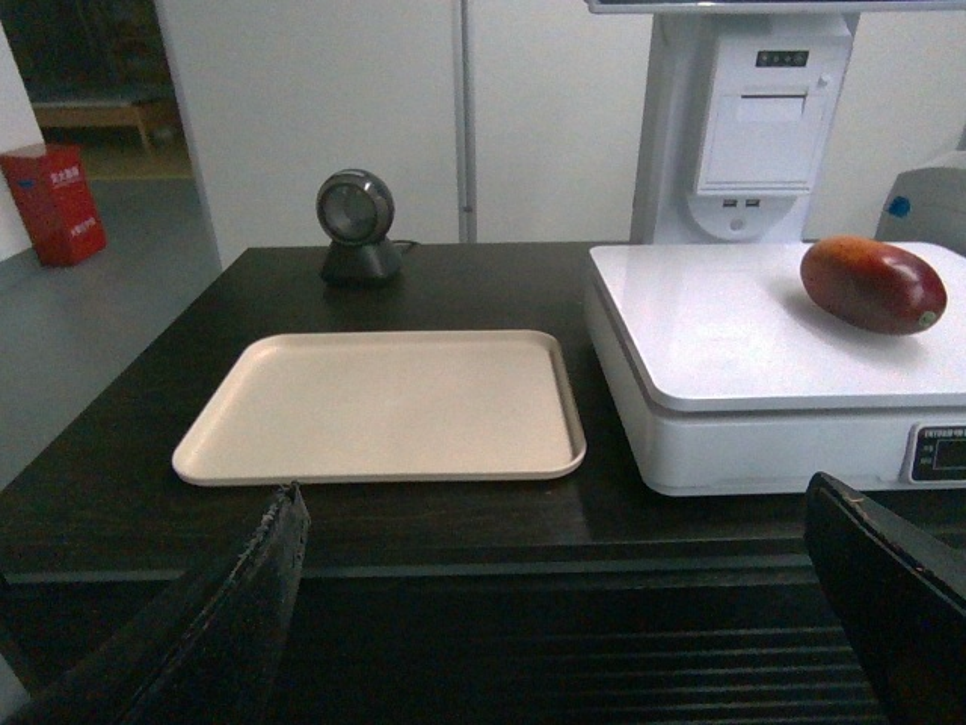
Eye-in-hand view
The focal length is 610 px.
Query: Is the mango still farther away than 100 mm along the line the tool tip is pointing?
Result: Yep
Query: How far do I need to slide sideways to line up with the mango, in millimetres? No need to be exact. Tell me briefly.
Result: It comes to 243 mm to the right.
